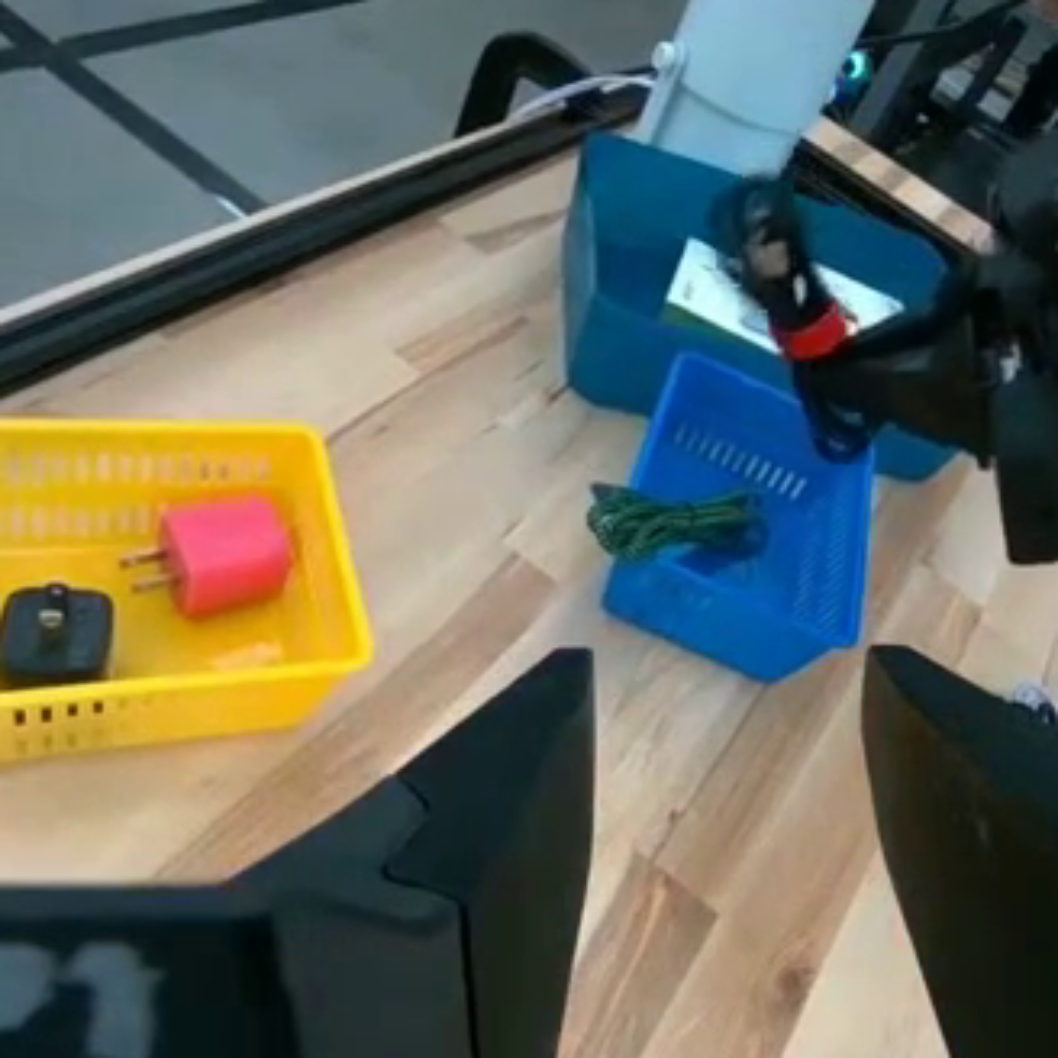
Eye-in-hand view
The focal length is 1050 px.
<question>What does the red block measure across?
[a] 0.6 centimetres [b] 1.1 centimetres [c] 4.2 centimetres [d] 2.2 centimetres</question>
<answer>c</answer>
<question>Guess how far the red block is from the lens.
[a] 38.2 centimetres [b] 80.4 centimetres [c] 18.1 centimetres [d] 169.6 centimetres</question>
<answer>a</answer>
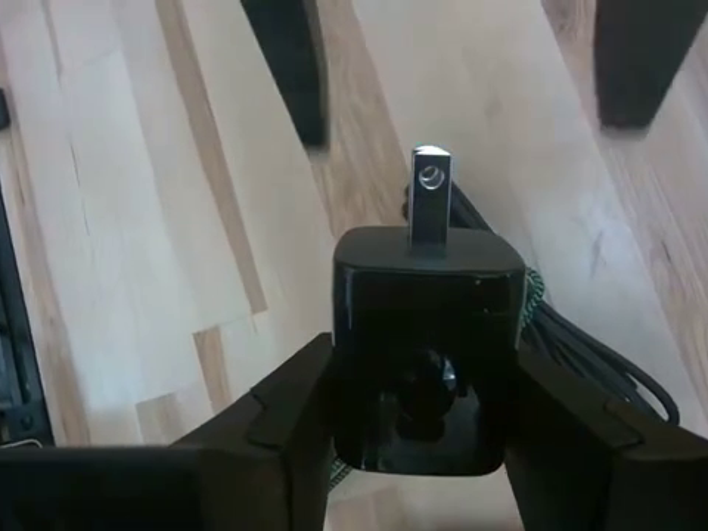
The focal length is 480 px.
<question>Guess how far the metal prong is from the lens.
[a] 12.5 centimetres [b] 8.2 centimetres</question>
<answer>b</answer>
